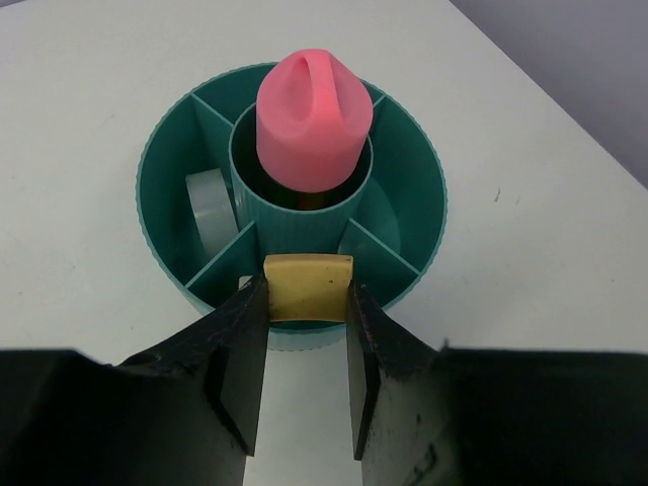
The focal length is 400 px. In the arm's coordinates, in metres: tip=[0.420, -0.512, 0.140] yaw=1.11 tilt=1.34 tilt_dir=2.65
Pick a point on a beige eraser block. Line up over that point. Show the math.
Beige eraser block: at (309, 284)
Going straight down, the gripper lands at: (307, 291)
Error right in the picture ≈ 0.000 m
Error up in the picture ≈ 0.000 m
Picture right, in the arm's axes = (cos(yaw), sin(yaw)) = (cos(1.11), sin(1.11)) = (0.445, 0.896)
Picture up, in the arm's axes = (-sin(yaw), cos(yaw)) = (-0.896, 0.445)
Move = error right · picture right + error up · picture up = 0.000 · (0.445, 0.896) + 0.000 · (-0.896, 0.445) = (0.000, 0.000) m
Goal = tip + move = (0.420, -0.512) + (0.000, 0.000) = (0.420, -0.512) m
Length of the move = √(0.000² + 0.000²) = 0.000 m
Already lined up (within 0.02 m)? 0.000 < 0.02, so yes
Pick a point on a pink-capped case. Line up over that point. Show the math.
Pink-capped case: at (309, 120)
Going straight down, the gripper lands at: (307, 291)
Error right in the picture ≈ -0.005 m
Error up in the picture ≈ 0.041 m
Picture right, in the arm's axes = (cos(yaw), sin(yaw)) = (cos(1.11), sin(1.11)) = (0.445, 0.896)
Picture up, in the arm's axes = (-sin(yaw), cos(yaw)) = (-0.896, 0.445)
Move = error right · picture right + error up · picture up = -0.005 · (0.445, 0.896) + 0.041 · (-0.896, 0.445) = (-0.039, 0.014) m
Goal = tip + move = (0.420, -0.512) + (-0.039, 0.014) = (0.381, -0.498) m
Length of the move = √((-0.039)² + 0.014²) = 0.041 m
Already lined up (within 0.02 m)? 0.041 ≥ 0.02, so no
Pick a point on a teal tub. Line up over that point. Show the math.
Teal tub: at (161, 167)
Going straight down, the gripper lands at: (307, 291)
Error right in the picture ≈ -0.073 m
Error up in the picture ≈ 0.073 m
Picture right, in the arm's axes = (cos(yaw), sin(yaw)) = (cos(1.11), sin(1.11)) = (0.445, 0.896)
Picture up, in the arm's axes = (-sin(yaw), cos(yaw)) = (-0.896, 0.445)
Move = error right · picture right + error up · picture up = -0.073 · (0.445, 0.896) + 0.073 · (-0.896, 0.445) = (-0.098, -0.033) m
Goal = tip + move = (0.420, -0.512) + (-0.098, -0.033) = (0.322, -0.545) m
Length of the move = √((-0.098)² + (-0.033)²) = 0.103 m
Already lined up (within 0.02 m)? 0.103 ≥ 0.02, so no
